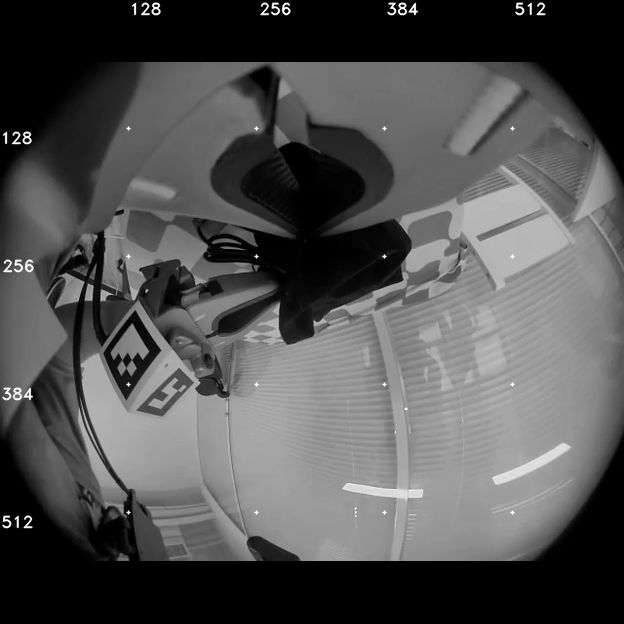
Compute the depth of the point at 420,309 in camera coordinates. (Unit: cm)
~38.4 cm

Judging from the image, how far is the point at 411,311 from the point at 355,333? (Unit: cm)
~20.1 cm

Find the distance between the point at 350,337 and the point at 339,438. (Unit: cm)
~36.2 cm

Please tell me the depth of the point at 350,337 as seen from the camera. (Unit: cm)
~50.9 cm

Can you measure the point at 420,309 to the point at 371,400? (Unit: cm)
~31.8 cm

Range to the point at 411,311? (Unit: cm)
~40.0 cm

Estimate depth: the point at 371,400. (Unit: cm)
~39.4 cm

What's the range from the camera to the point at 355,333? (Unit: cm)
~50.2 cm

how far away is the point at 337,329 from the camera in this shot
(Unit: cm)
~55.2 cm

